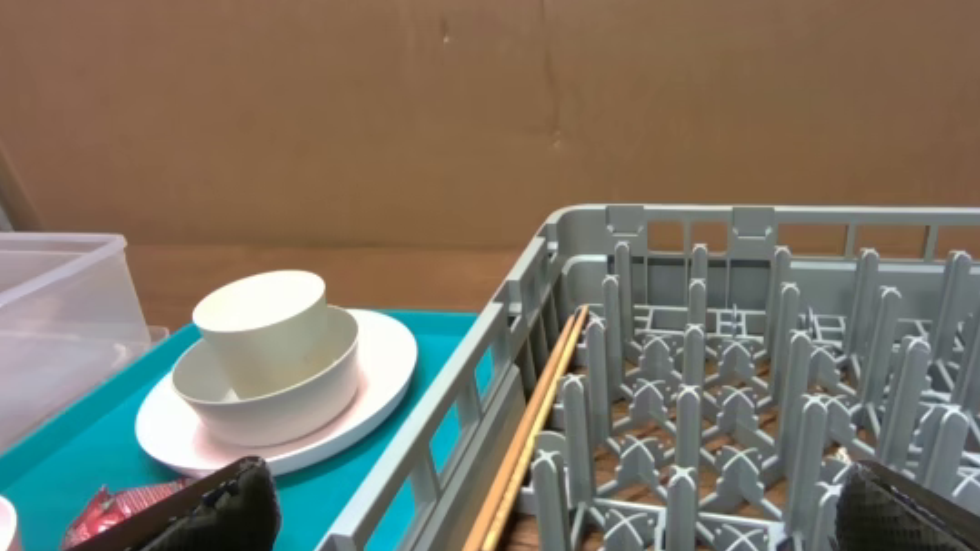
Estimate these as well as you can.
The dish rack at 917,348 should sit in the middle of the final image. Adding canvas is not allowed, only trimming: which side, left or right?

left

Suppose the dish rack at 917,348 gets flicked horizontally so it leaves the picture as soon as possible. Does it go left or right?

right

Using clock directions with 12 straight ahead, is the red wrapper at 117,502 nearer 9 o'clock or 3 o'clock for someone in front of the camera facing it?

3 o'clock

